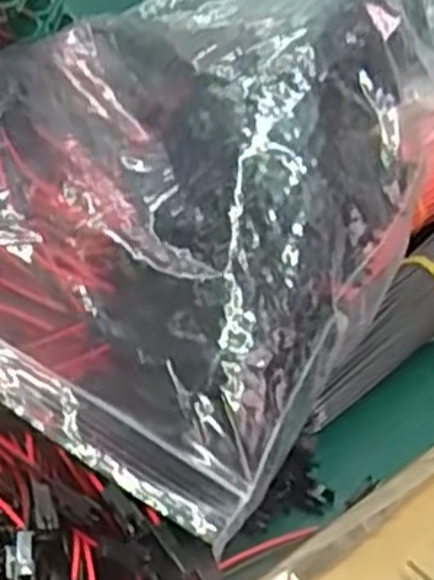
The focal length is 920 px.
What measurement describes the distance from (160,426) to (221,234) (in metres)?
0.060

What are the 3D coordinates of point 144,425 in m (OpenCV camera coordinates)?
(-0.021, 0.038, 0.258)

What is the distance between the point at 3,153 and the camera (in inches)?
13.07

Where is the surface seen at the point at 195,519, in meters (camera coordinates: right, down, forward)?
(-0.006, 0.063, 0.247)

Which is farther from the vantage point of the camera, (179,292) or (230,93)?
(230,93)

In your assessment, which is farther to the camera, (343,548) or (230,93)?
(230,93)

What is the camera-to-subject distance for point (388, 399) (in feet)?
1.119

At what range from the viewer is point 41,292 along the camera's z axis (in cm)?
31.0

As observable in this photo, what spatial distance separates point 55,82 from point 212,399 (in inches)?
6.52

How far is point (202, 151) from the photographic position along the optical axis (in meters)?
0.306

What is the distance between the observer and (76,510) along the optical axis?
0.875 feet

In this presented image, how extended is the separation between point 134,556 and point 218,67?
0.551ft

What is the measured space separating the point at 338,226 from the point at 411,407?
0.294 ft

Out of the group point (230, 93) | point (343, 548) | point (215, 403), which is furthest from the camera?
point (230, 93)

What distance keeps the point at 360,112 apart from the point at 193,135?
54 millimetres

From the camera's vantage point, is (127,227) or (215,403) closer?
(215,403)

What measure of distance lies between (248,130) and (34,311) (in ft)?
0.299

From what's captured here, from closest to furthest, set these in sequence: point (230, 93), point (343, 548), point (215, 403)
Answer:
1. point (215, 403)
2. point (343, 548)
3. point (230, 93)

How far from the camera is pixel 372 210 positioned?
30.0 cm

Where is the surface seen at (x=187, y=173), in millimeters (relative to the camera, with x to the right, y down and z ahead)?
(-10, -36, 303)

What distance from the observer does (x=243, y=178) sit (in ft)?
0.934

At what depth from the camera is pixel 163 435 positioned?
0.843ft

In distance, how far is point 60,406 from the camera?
0.866 feet
